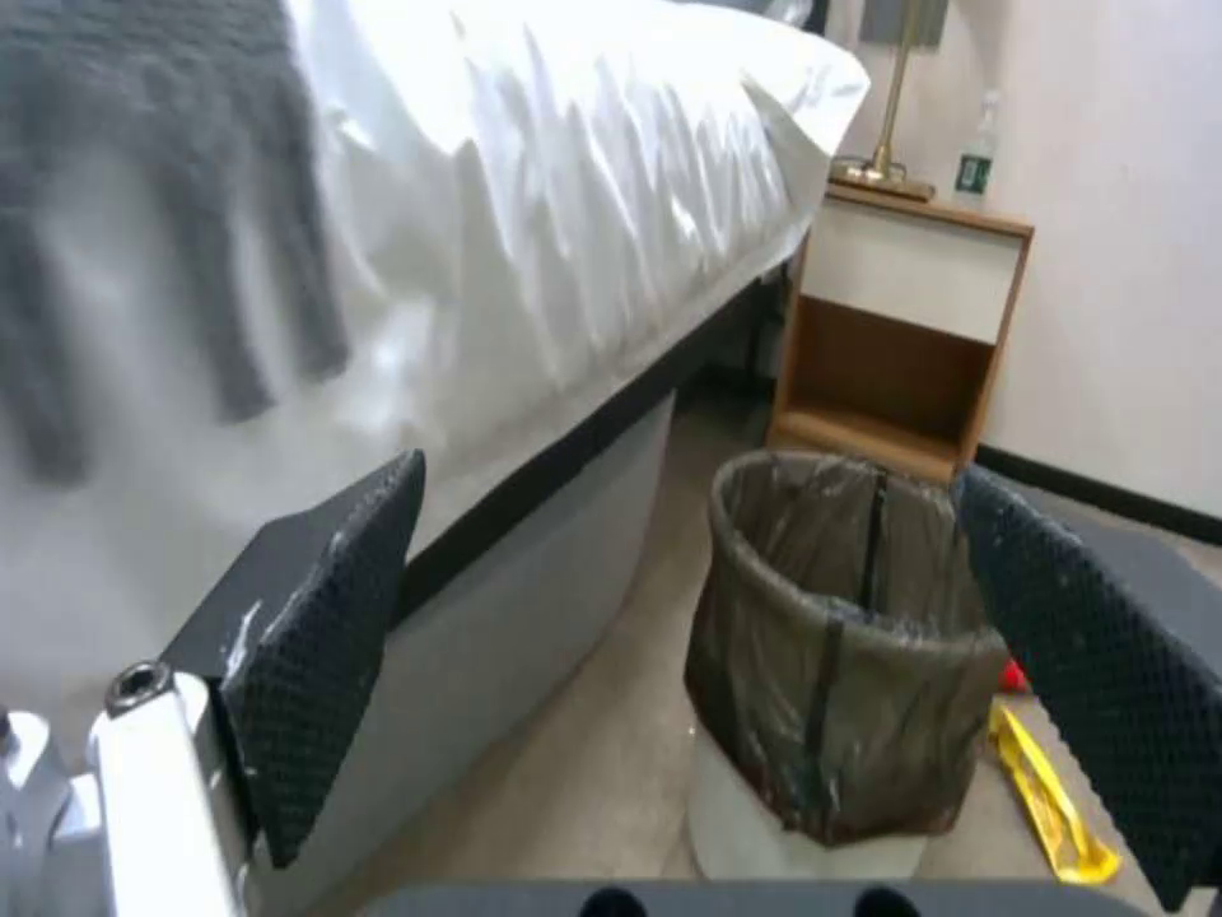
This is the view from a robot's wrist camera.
Input: How much is the width of the bin? A rough figure will do.
Output: I'd estimate 21 centimeters.
Input: How far away from the viewer does the bin sit? A rough figure will do.
Output: Looks like 39 centimeters.
